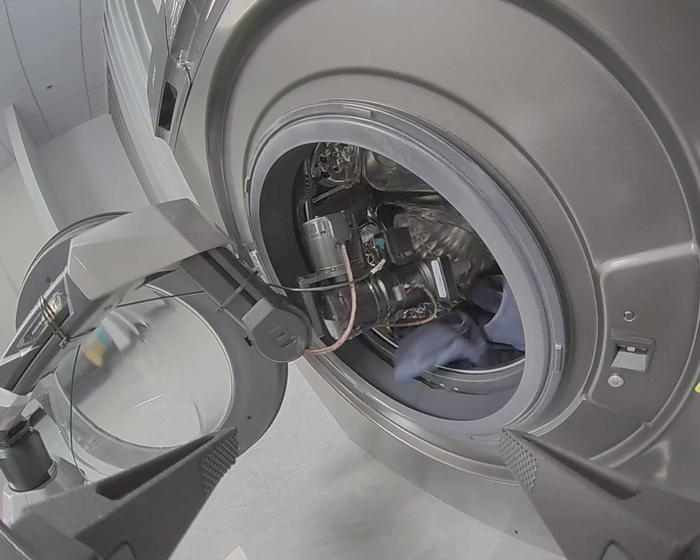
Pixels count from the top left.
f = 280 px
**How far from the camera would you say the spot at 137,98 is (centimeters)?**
140.1 cm

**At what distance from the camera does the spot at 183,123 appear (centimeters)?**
27.8 cm

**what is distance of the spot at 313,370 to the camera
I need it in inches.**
17.9 in

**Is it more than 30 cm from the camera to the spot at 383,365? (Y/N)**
Y

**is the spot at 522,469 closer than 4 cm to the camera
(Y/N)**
N

